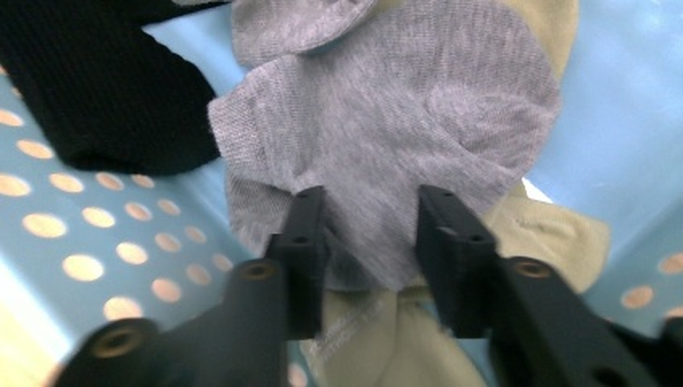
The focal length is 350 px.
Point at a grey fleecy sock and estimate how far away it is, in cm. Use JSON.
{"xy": [461, 124], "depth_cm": 10.0}
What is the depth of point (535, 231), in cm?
12.1
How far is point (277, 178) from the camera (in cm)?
10.8
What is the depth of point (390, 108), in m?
0.104
